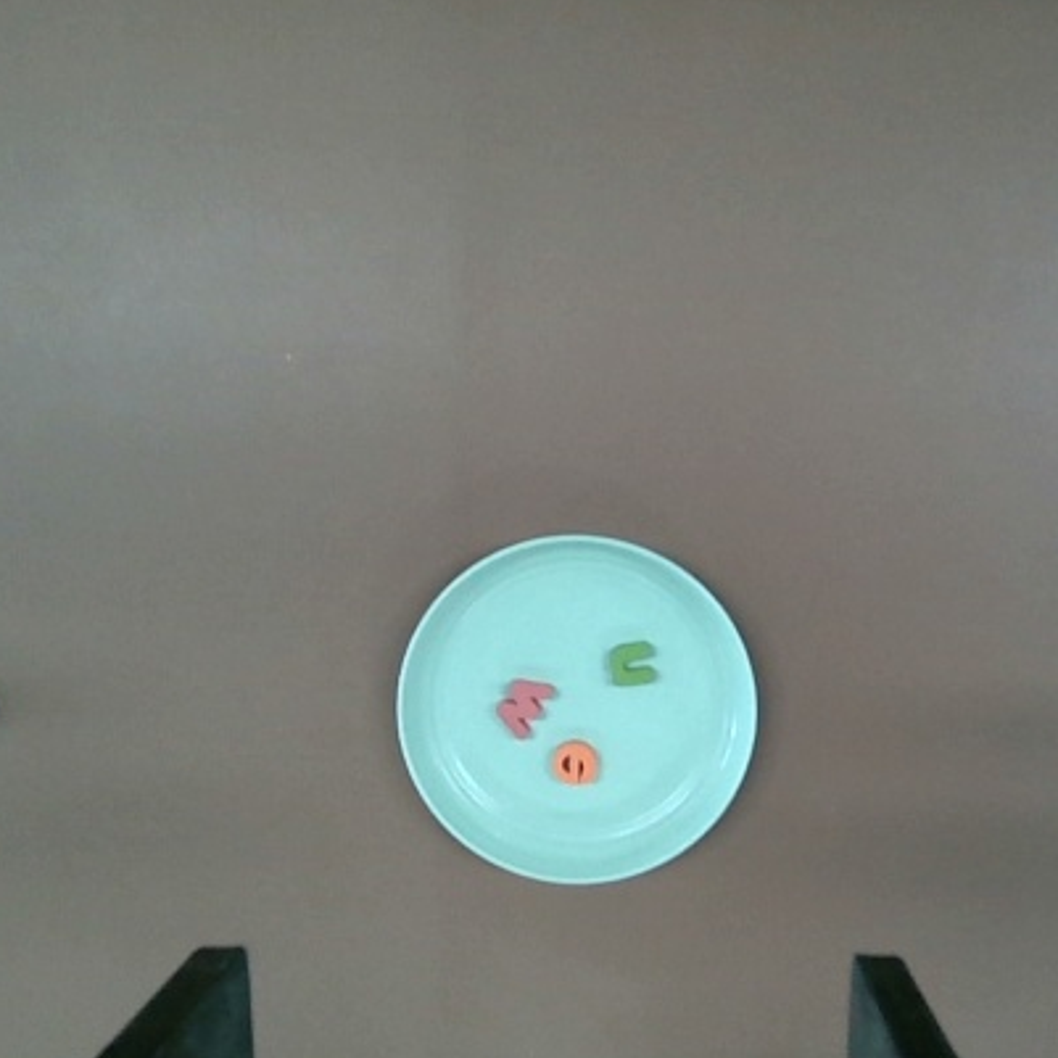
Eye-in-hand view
1. Estimate depth: the blue plate at pixel (587,616). A rough figure will do. Reply in plain English.
The blue plate at pixel (587,616) sits about 576 millimeters away.
2. narrower than 400 millimeters, the blue plate at pixel (587,616)?
Yep
